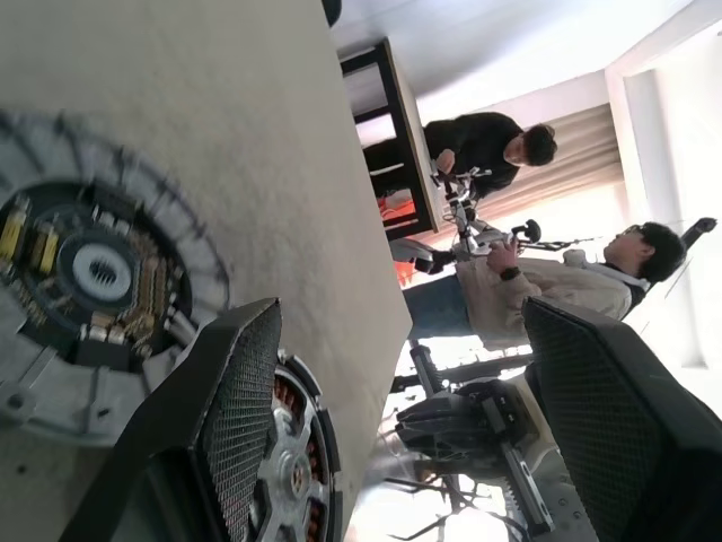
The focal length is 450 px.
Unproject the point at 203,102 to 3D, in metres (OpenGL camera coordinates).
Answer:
(-0.087, 0.094, -0.243)

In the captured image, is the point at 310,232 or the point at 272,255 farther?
the point at 310,232

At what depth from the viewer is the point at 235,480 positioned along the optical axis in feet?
0.234

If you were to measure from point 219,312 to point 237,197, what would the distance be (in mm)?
104

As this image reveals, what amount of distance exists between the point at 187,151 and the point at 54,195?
93 millimetres

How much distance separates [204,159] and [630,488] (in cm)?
22.3

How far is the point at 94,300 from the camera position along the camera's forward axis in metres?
0.127

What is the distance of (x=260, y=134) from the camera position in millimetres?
315

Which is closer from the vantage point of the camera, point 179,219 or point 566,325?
point 566,325

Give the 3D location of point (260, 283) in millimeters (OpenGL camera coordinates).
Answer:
(-59, -6, -261)

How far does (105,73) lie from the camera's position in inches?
6.60

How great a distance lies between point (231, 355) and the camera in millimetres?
73

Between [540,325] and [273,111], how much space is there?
0.310 m

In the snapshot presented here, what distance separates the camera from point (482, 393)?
1.060ft

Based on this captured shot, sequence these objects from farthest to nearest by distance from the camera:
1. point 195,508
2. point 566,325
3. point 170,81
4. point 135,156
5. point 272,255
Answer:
point 272,255, point 170,81, point 135,156, point 566,325, point 195,508

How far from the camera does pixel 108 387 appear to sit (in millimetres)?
121

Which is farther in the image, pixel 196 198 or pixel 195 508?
pixel 196 198

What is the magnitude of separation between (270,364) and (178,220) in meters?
0.090

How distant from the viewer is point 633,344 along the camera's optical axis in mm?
71

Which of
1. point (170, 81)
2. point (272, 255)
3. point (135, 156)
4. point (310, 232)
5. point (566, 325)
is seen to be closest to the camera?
point (566, 325)

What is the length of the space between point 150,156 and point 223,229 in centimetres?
6.3

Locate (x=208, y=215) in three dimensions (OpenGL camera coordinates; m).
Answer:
(-0.074, 0.028, -0.215)

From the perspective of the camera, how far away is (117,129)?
0.163 meters
